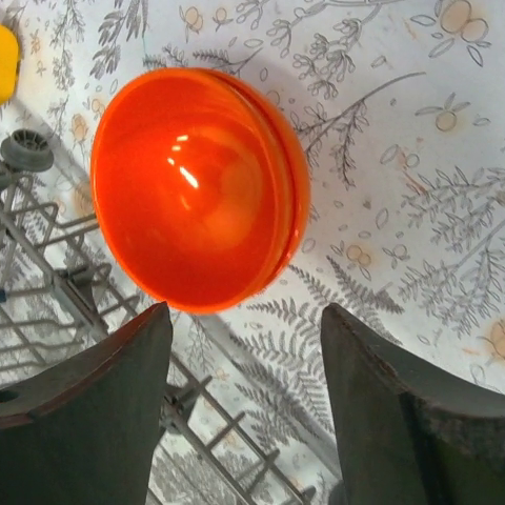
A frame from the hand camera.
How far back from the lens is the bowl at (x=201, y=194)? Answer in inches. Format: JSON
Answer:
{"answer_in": 9.7}
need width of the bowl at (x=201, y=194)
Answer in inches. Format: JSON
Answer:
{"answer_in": 4.3}
